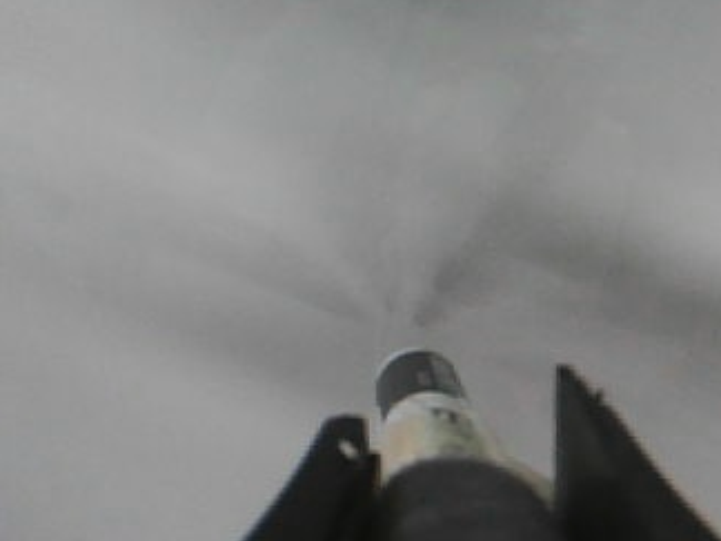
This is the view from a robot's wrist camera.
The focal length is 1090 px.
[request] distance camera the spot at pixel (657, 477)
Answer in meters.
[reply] 0.094 meters
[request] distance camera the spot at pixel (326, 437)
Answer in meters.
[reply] 0.111 meters
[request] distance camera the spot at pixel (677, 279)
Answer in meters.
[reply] 0.206 meters
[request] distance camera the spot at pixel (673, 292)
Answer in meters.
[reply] 0.207 meters
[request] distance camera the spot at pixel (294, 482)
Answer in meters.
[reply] 0.099 meters
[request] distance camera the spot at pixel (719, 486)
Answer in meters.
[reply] 0.225 meters
